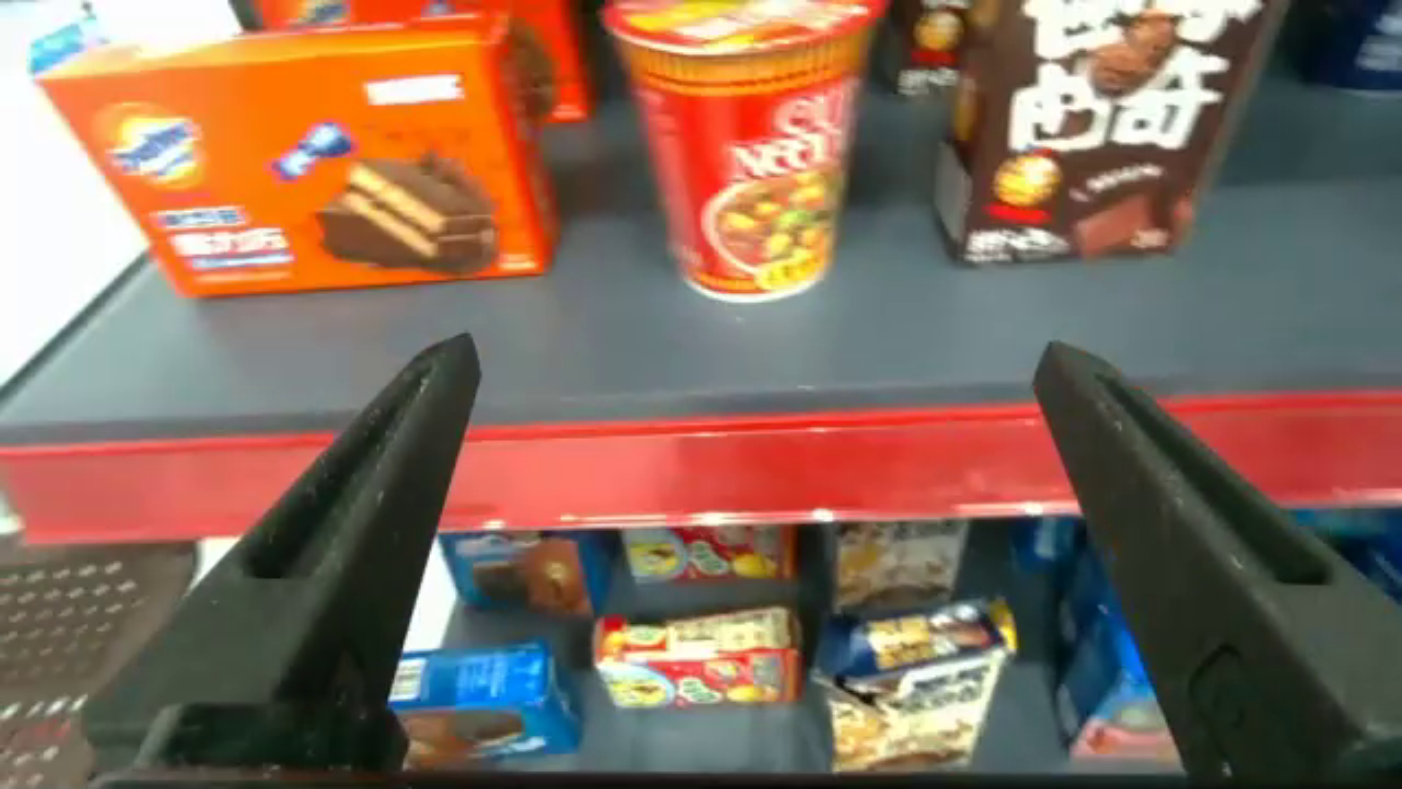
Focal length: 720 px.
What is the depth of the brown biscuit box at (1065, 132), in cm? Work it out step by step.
True size: about 9.7 cm
Opposite edges: (954, 132), (1234, 132)
Size in pixels = 1234 - 954 = 280 px
Depth = focal length * true size / size in pixels = 720 * 9.7 / 280 = 24.9 cm
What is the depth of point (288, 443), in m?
0.263
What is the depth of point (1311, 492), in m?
0.245
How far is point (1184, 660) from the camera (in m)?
0.087
